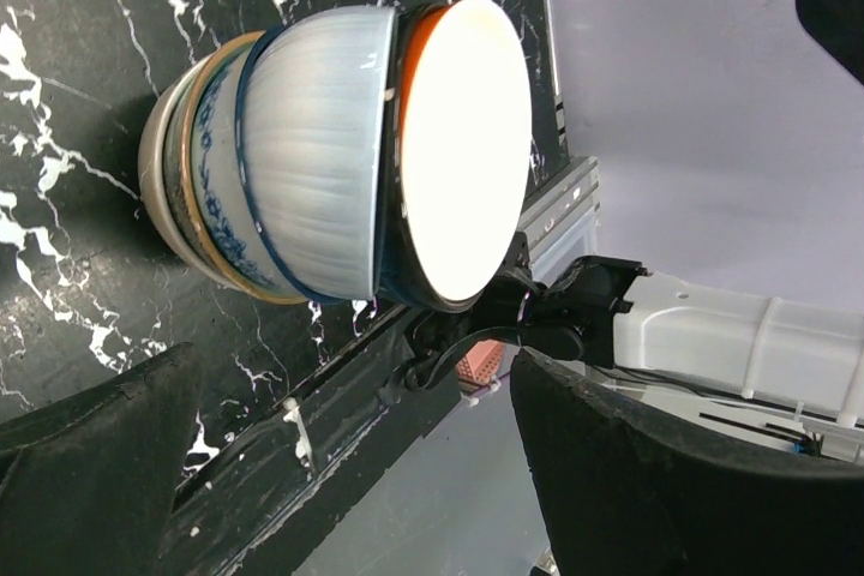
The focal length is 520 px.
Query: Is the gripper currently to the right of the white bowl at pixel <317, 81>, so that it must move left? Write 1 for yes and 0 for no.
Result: 1
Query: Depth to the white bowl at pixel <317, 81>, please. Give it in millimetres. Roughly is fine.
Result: 166 millimetres
